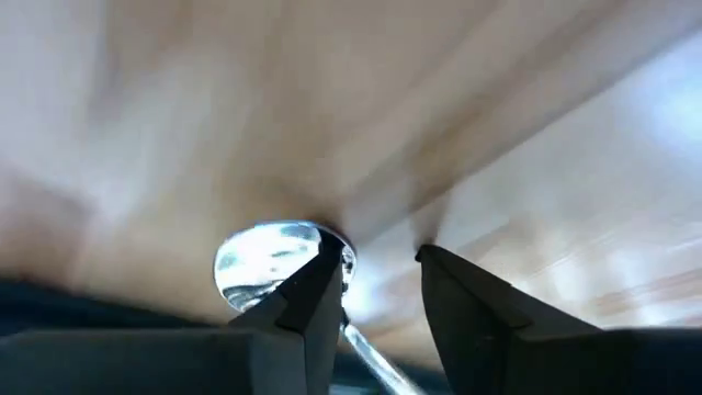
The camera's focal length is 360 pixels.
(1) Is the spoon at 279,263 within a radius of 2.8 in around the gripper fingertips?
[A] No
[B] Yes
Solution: B
